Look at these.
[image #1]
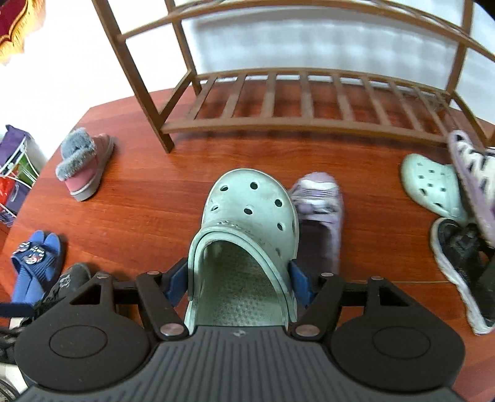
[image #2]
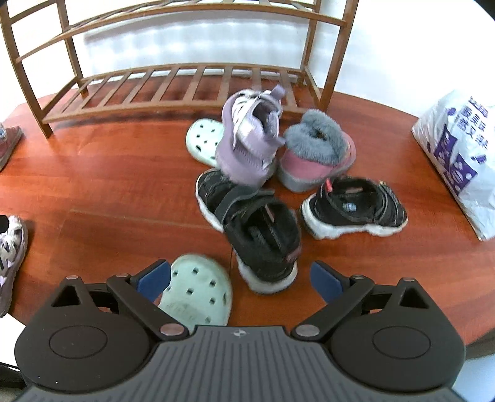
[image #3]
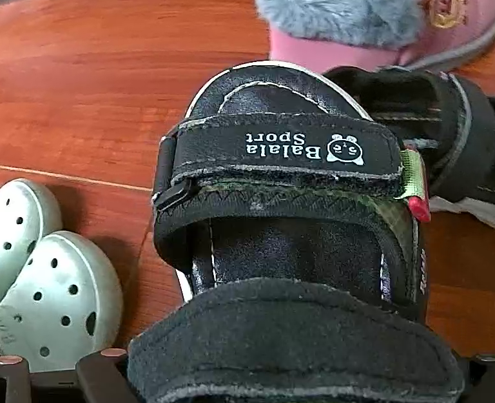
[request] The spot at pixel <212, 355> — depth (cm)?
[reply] 7.6 cm from the camera.
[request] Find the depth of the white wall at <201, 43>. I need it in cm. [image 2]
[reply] Looks like 49.5 cm.
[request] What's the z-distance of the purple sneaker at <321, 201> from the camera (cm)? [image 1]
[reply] The purple sneaker at <321, 201> sits about 22.0 cm away.
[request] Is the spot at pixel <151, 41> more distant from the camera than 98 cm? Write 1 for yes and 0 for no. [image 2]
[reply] 0
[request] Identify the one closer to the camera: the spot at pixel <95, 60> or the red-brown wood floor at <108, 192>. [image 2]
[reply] The closer one is the red-brown wood floor at <108, 192>.
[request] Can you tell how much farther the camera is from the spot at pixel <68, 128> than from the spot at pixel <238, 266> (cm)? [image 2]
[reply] Estimated 16.6 cm.
